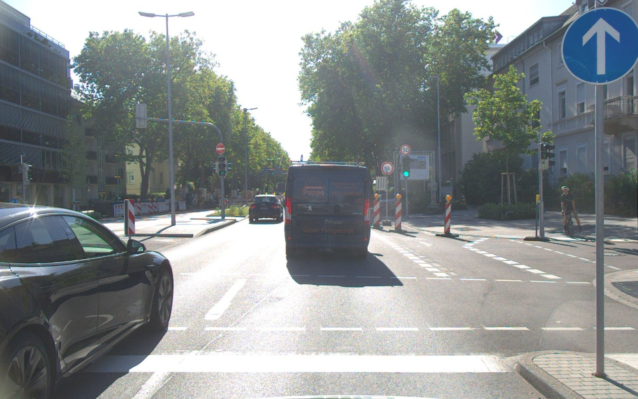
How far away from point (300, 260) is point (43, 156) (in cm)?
4896

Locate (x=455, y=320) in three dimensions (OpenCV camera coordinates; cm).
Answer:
(163, 148, 669)

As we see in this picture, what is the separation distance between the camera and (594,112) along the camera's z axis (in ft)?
99.4

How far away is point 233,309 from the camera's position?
7.25 m

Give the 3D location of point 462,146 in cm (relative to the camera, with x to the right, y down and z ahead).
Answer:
(1593, -543, 6169)

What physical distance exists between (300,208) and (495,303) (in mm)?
5312

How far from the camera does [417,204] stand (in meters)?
37.8

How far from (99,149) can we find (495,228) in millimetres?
59533

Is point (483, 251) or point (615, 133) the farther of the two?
point (615, 133)

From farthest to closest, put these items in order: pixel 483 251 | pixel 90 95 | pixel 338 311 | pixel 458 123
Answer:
pixel 458 123 → pixel 90 95 → pixel 483 251 → pixel 338 311

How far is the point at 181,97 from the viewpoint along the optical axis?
5711cm

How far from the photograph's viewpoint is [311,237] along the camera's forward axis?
39.7 ft

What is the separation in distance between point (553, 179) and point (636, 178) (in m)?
12.2

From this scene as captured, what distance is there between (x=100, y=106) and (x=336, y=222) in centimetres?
5033

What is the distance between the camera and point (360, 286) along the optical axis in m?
9.12

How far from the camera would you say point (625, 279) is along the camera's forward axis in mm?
10267

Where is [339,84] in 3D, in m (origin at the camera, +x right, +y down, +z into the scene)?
(1.41, -9.61, 48.56)

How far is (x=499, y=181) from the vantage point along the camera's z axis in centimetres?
3810

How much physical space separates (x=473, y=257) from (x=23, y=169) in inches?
1100

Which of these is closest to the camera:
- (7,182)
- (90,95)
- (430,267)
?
(430,267)

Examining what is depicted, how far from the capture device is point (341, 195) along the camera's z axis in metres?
12.1

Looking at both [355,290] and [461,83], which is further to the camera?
[461,83]

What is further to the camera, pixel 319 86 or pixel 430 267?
pixel 319 86
